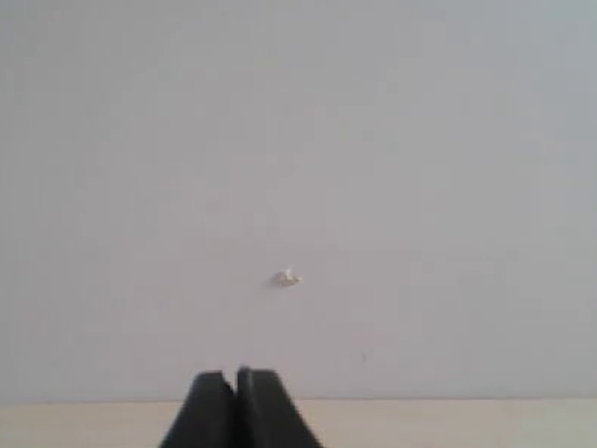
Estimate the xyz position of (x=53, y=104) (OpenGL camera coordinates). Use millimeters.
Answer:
(-216, 106, -638)

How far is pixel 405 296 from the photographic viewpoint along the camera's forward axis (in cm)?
74.6

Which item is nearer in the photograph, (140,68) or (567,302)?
(140,68)

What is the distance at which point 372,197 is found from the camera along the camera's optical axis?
71.4 centimetres

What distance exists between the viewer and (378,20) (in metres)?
0.672

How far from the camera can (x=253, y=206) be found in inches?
27.37

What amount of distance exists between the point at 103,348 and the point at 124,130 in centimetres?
21.3

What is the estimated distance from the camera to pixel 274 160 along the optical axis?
687 mm

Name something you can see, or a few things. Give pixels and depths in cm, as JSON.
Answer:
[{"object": "pale wall", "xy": [51, 127], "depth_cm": 64.3}]

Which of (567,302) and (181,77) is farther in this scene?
(567,302)

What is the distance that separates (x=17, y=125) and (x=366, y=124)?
0.316 m

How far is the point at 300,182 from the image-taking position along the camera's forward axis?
69.7cm

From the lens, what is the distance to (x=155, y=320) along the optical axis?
0.706 m

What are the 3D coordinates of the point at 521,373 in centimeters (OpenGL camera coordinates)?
(22.7, -15.4, -79.0)

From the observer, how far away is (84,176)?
659 millimetres

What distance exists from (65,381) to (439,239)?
0.390 m

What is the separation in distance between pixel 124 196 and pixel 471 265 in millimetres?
345
